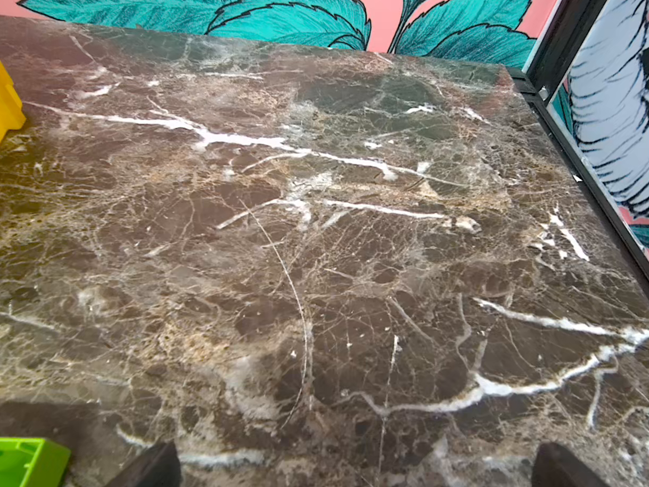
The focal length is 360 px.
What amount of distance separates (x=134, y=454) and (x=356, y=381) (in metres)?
0.095

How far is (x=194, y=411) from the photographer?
158 millimetres

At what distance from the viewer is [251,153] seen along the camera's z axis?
0.853 feet

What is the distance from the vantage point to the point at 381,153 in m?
0.272

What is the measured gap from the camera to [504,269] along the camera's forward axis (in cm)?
21.3

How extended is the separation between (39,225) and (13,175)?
0.149 feet

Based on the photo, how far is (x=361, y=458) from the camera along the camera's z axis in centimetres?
14.9

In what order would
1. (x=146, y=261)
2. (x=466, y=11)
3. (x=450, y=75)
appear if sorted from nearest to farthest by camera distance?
1. (x=146, y=261)
2. (x=450, y=75)
3. (x=466, y=11)

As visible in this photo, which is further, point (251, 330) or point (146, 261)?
point (146, 261)

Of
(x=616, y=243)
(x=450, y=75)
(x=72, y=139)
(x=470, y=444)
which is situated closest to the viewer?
(x=470, y=444)

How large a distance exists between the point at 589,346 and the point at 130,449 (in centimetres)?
22.9

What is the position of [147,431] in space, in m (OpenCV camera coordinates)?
(-0.072, 0.073, 0.152)

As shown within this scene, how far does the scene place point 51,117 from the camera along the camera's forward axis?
26.7 cm

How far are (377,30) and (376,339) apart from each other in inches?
13.43

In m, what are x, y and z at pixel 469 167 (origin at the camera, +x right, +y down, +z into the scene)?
(0.113, -0.054, 0.271)

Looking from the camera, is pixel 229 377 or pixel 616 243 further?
pixel 616 243

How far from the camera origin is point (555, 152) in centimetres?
29.1

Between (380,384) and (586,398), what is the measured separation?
0.106 metres

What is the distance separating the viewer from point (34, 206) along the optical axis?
0.719ft

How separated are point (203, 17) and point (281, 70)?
0.411ft

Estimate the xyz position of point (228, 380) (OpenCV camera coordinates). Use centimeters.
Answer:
(-4.3, 5.9, 16.6)

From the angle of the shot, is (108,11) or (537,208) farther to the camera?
(108,11)

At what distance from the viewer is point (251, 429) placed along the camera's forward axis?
6.06 inches
